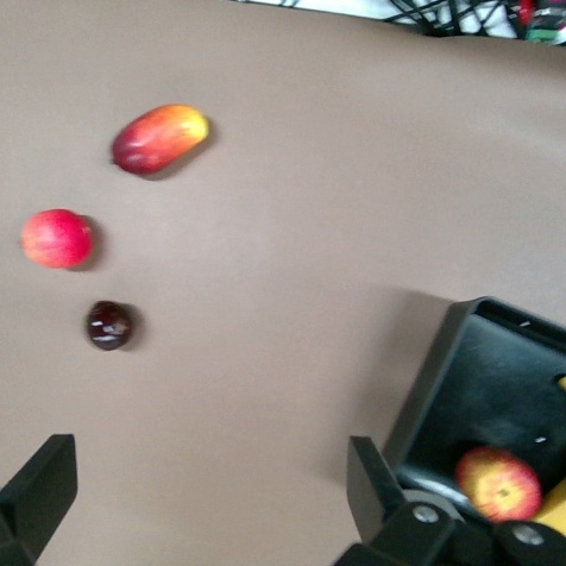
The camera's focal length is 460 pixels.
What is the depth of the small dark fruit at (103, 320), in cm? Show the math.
Actual size ≈ 5.8 cm
Endpoints: (92, 309), (125, 342)
Apparent size = √((125 - 92)² + (342 - 309)²) = 47 px
Distance = focal length · actual size / apparent size = 460 · 5.8 / 47 = 56.8 cm
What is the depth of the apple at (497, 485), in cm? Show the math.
Actual size ≈ 6.9 cm
Endpoints: (475, 508), (523, 460)
Apparent size = √((523 - 475)² + (508 - 460)²) = 68 px
Distance = focal length · actual size / apparent size = 460 · 6.9 / 68 = 46.7 cm
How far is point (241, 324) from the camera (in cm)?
57.6
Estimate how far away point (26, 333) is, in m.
0.63
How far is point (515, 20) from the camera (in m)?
0.49
